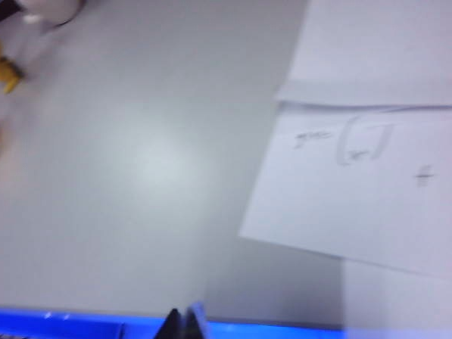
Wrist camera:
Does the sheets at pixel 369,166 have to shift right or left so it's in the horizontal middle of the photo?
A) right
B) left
B
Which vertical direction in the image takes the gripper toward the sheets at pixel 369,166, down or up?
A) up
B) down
A
